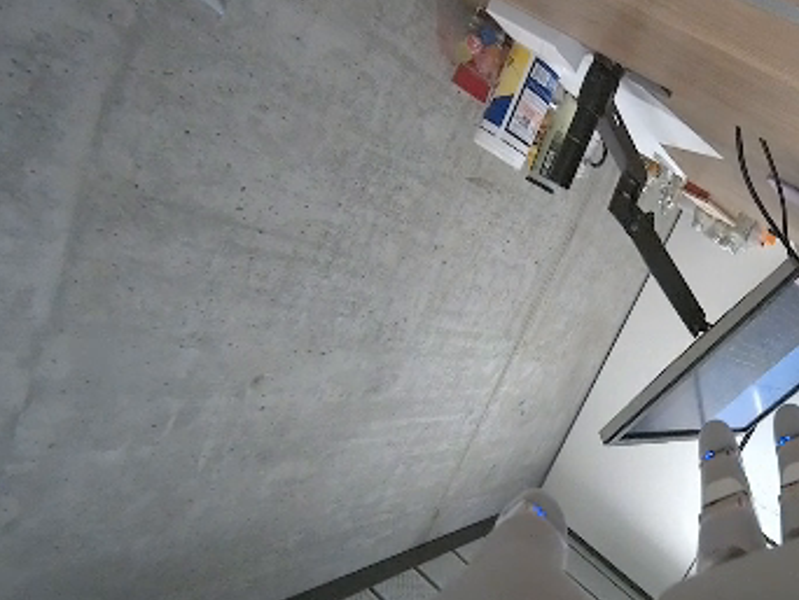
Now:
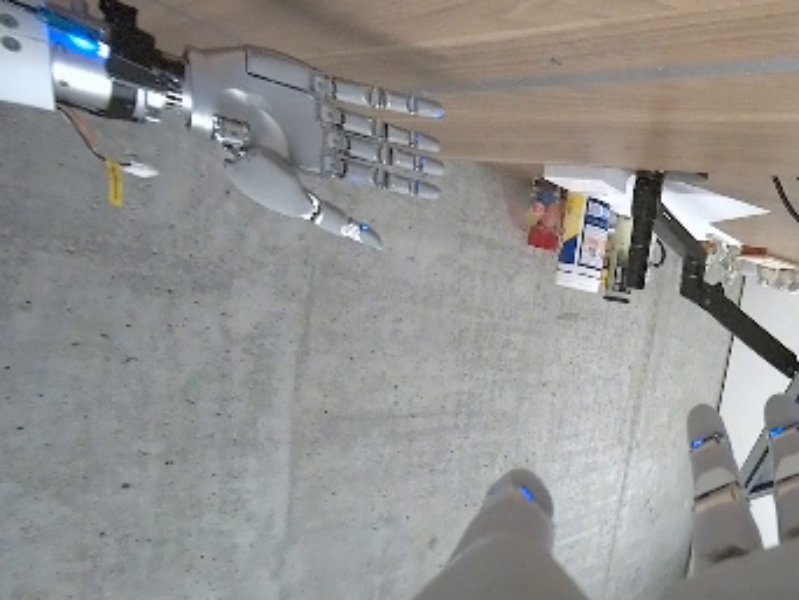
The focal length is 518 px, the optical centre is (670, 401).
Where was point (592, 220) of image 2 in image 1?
[534, 86]
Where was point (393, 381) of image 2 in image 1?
[241, 181]
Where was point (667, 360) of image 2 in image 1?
[579, 268]
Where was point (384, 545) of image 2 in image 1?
[192, 367]
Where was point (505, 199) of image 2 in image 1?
[437, 15]
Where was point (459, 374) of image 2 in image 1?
[332, 202]
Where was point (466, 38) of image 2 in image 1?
out of view
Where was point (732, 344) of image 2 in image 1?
[648, 277]
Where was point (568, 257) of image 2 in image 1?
[496, 117]
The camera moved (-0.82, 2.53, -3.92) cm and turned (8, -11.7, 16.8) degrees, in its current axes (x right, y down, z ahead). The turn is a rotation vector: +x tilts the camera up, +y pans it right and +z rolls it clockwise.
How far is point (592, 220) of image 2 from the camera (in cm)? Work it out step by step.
In image 1: (534, 86)
Lens distortion: small, but non-square pixels can throw off triangulation
Estimated depth ≈ 122.2 cm
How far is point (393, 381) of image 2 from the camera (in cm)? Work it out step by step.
In image 1: (241, 181)
Lens distortion: small, but non-square pixels can throw off triangulation
Estimated depth ≈ 113.6 cm
